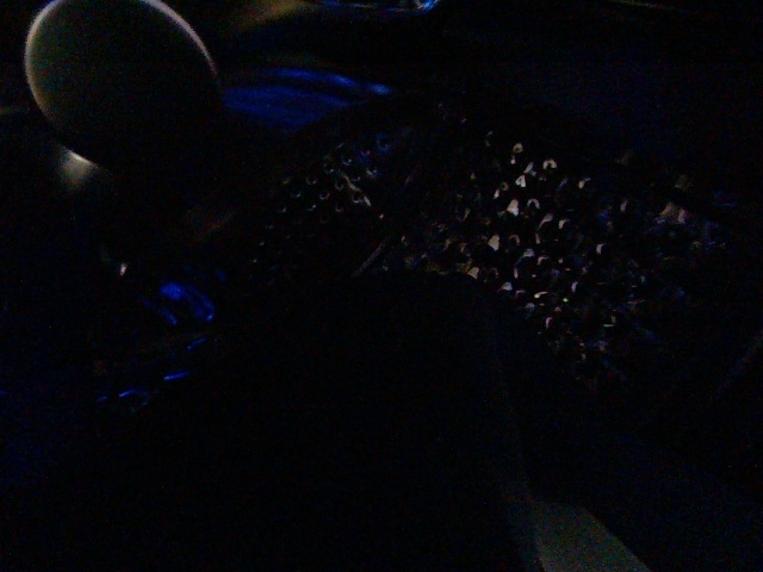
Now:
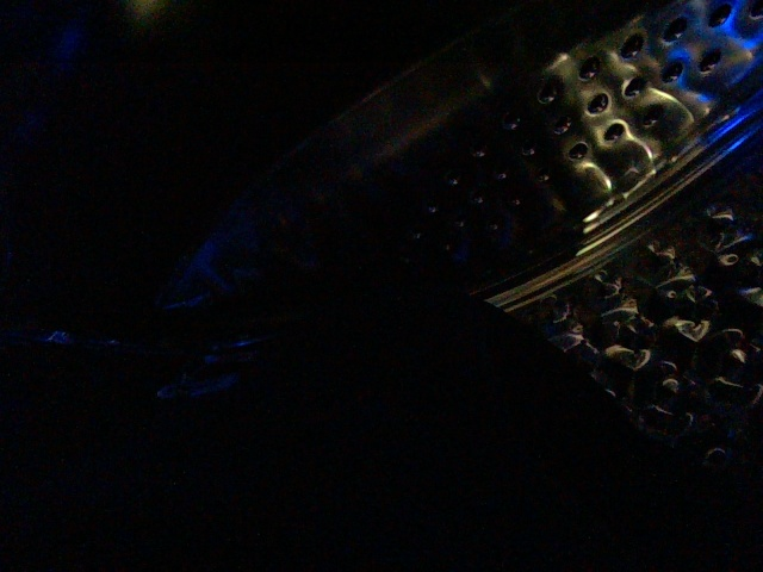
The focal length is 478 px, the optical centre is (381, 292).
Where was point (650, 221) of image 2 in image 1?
[379, 255]
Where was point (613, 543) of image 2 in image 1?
on the gripper
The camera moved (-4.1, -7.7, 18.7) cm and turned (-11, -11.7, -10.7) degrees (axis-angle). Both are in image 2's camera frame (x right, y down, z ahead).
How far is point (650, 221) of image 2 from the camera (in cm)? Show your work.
Same point in image 1: (379, 255)
Lens distortion: small
With the camera's turn undone = (379, 255) rotated by (11, 11.7, 10.7) degrees = (496, 168)
Shift in x = 496 - 650 = -154 px
Pixels from centre = 496 - 381 = 115 px
Depth = (focal length * move right - pixels from centre * move ahead) / shift = (478 * (-4.1) - 115 * 18.7) / (-154) = (-1959.8 - 2150.5) / (-154) = -4110.3 / (-154) = 26.7 cm
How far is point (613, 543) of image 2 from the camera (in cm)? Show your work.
Same point in image 1: it moves with the camera, so can't triangulate
Estimated depth: about 6.0 cm
